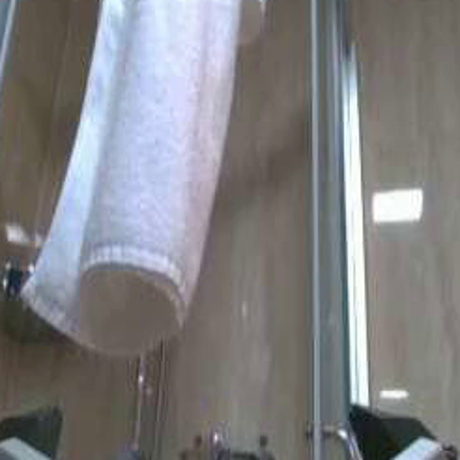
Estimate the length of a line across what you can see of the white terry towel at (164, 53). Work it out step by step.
Physical size ≈ 16.2 cm
Edge pixels: (95, 37), (232, 69)
Size in the image = √((232 - 95)² + (69 - 37)²) = 141 px
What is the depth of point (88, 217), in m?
0.603
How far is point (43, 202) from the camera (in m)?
1.698
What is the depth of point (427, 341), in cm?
128.6
